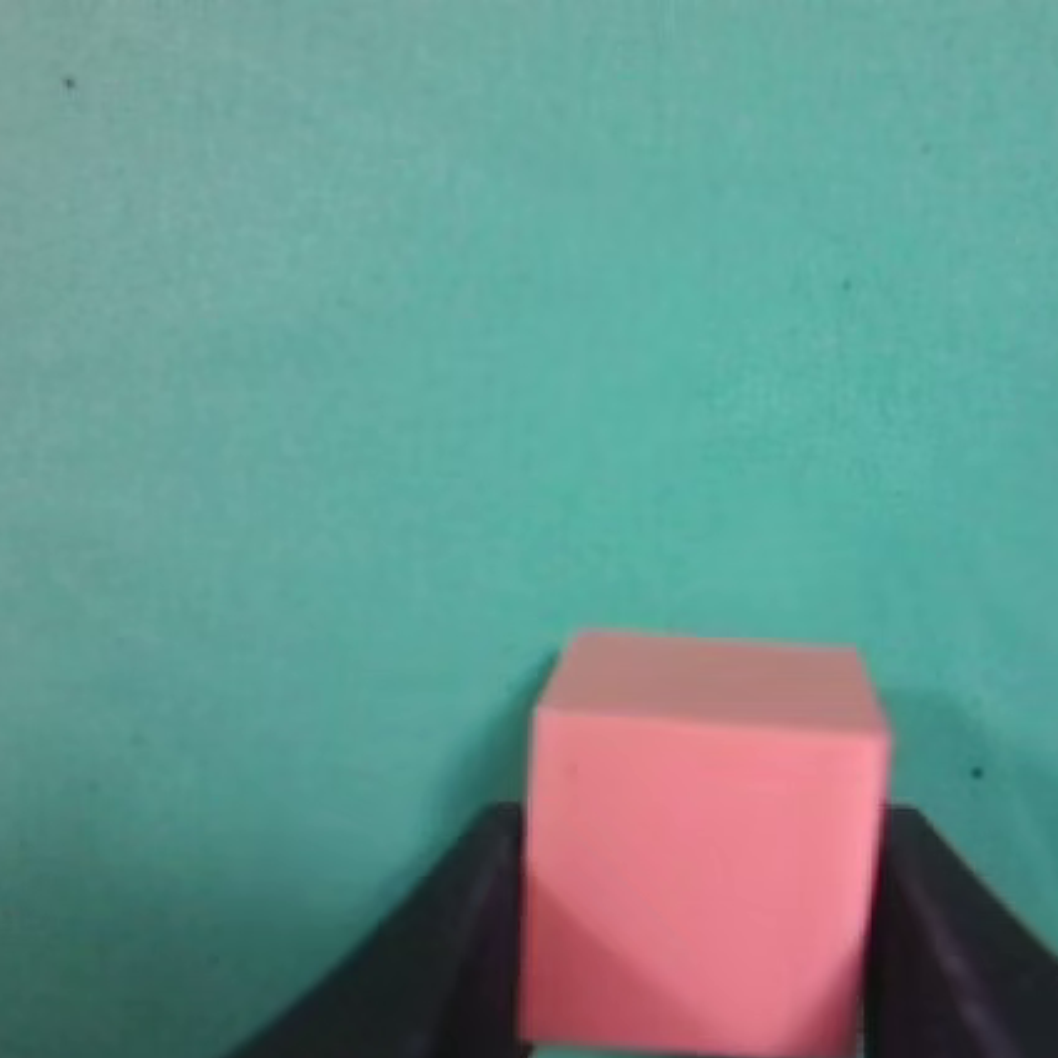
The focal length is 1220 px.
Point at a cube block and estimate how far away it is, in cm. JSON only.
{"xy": [705, 795], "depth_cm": 10.8}
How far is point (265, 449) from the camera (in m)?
0.146
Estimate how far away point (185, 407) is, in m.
0.146
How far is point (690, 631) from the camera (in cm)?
15.0
